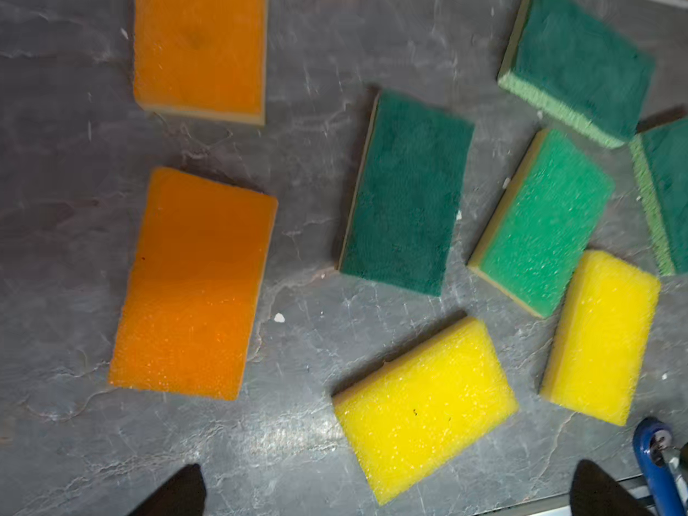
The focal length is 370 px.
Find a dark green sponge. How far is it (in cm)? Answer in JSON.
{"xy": [408, 190], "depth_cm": 24.4}
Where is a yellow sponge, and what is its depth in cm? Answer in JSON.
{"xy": [430, 403], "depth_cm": 24.8}
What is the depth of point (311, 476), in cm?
25.0
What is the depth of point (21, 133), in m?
0.207
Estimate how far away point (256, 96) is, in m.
0.221
